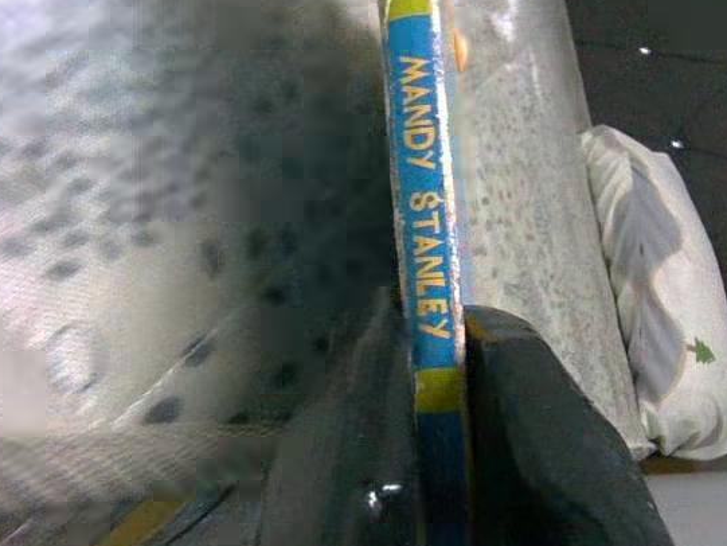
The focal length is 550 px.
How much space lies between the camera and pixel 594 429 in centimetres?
6.2

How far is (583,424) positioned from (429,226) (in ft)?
0.111

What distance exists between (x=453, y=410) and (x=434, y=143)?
0.039 meters

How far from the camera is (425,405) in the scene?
76mm

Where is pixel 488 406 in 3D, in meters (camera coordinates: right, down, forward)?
(0.016, 0.017, 0.069)

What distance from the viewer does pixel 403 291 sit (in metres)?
0.080

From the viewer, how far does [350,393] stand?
0.066 m

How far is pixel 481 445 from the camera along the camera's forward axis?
0.235 feet

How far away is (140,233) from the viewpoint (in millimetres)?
94

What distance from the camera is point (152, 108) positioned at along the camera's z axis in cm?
10.3

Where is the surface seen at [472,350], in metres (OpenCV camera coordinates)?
(0.016, 0.011, 0.078)

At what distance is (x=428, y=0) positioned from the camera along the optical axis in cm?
8.4

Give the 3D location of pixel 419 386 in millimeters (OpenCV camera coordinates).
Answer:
(8, 16, 77)

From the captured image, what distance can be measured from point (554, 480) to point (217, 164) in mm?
85

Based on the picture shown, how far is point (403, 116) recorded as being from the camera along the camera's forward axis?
83 mm

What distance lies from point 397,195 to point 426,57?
2.2 cm

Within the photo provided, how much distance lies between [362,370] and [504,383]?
0.059 ft
